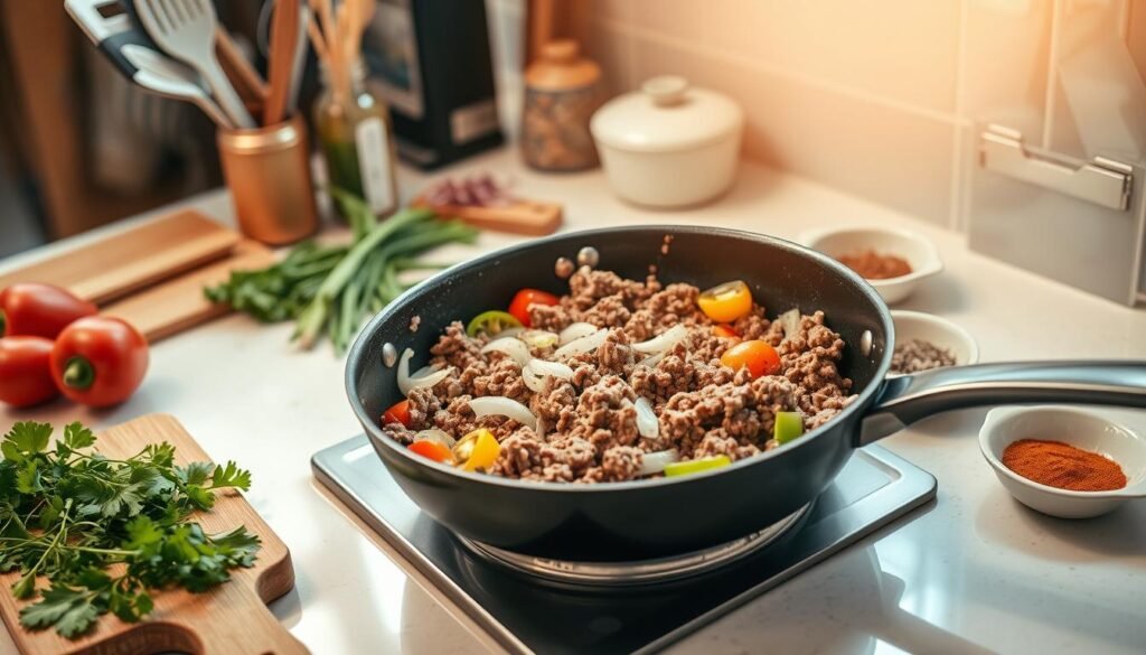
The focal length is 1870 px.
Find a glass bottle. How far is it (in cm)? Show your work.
Position in the image: (358, 139)
Edge pixels: (325, 66), (379, 216)
Span in the image = √((379 − 325)² + (216 − 66)²) = 159 px
True span ≈ 13.0 cm
Distance = focal length × true span / span in the image = 1870 × 13.0 / 159 = 152.9 cm
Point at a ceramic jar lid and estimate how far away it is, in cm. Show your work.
Position in the image: (666, 118)
Edge pixels: (590, 123), (743, 112)
Span in the image = √((743 − 590)² + (123 − 112)²) = 153 px
True span ≈ 12.2 cm
Distance = focal length × true span / span in the image = 1870 × 12.2 / 153 = 149.1 cm
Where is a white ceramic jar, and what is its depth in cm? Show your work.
Position in the image: (668, 142)
Edge pixels: (595, 142), (739, 143)
Span in the image = √((739 − 595)² + (143 − 142)²) = 144 px
True span ≈ 11.5 cm
Distance = focal length × true span / span in the image = 1870 × 11.5 / 144 = 149.3 cm
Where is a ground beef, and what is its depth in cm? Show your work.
Position in the image: (631, 376)
Edge pixels: (384, 428), (838, 370)
Span in the image = √((838 − 384)² + (428 − 370)²) = 458 px
True span ≈ 28.1 cm
Distance = focal length × true span / span in the image = 1870 × 28.1 / 458 = 114.7 cm
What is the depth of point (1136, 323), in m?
1.302
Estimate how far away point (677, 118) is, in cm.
149.4
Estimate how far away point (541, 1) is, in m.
1.632
